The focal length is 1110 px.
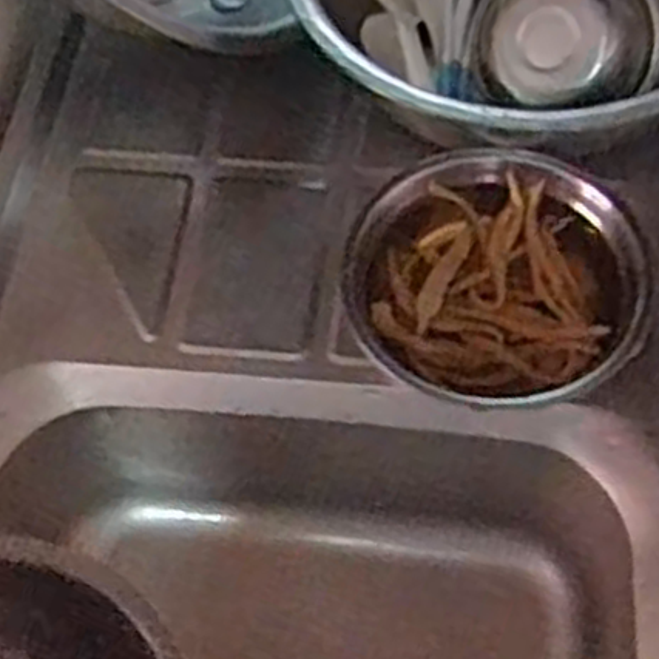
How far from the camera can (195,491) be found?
0.81 m

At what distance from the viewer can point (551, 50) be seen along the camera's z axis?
73.6 centimetres

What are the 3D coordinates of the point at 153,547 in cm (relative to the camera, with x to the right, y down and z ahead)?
(-13.0, 16.1, 81.4)

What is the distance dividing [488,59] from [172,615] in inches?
18.02

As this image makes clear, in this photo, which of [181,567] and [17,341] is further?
[181,567]

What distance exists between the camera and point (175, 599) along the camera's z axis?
81.5cm

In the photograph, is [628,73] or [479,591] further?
[479,591]

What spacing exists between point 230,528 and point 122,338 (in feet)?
0.59

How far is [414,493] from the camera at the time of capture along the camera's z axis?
31.54 inches

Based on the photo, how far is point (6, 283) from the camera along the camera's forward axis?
754 millimetres

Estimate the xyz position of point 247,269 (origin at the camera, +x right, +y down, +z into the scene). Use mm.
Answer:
(-56, -41, 756)

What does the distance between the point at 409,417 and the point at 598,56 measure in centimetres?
26.9

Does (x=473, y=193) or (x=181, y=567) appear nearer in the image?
(x=473, y=193)

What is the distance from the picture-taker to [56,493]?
765 millimetres

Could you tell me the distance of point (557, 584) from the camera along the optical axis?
2.496 feet

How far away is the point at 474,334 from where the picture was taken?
27.18 inches

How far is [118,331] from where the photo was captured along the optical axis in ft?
2.40

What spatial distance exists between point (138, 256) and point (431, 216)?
8.03 inches

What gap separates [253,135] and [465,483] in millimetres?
299

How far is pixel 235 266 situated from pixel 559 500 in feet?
0.90

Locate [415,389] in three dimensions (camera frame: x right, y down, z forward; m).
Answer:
(0.054, 0.038, 0.692)
